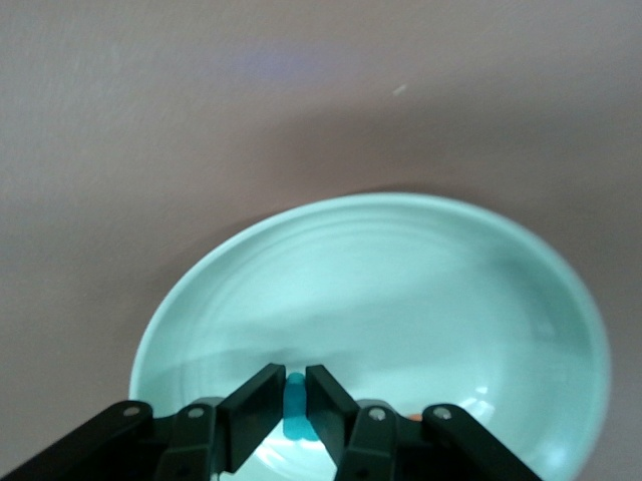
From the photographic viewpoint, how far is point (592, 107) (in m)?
0.148

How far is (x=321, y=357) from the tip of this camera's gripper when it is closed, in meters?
0.017

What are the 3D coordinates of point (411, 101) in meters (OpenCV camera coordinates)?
(0.033, -0.053, 0.146)

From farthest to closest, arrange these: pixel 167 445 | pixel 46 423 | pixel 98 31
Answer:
pixel 46 423
pixel 98 31
pixel 167 445

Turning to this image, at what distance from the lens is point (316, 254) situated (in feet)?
0.515

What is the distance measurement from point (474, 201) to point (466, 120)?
33mm

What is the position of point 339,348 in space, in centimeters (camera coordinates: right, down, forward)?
(0.7, 4.8, 17.5)

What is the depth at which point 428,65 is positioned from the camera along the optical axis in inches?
5.59

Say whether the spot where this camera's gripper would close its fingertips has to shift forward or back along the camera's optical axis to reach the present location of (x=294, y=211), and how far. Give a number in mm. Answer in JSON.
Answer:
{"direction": "back", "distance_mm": 29}

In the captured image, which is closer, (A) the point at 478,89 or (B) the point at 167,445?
(B) the point at 167,445

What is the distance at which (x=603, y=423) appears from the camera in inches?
7.81

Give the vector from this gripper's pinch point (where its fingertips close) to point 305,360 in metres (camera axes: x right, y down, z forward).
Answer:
(0.003, -0.006, 0.012)

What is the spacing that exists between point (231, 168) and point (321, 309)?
0.228 feet

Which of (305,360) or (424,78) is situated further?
(305,360)

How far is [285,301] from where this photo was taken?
0.542 feet

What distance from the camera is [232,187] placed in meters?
0.155

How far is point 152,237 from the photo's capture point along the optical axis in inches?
6.35

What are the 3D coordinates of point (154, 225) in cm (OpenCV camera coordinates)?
(-7.0, -0.7, 16.0)

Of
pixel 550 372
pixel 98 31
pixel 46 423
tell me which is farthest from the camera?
pixel 46 423

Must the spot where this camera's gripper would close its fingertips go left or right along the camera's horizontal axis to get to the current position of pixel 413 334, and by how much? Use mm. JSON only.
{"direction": "right", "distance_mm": 51}

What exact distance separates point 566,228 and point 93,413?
0.236 metres

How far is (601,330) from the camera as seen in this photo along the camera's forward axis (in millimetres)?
177

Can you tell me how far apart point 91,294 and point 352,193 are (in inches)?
4.79

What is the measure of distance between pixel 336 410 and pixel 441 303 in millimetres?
73

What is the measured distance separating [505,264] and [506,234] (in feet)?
0.061

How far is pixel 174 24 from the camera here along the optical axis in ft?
0.446

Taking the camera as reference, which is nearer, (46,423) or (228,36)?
(228,36)
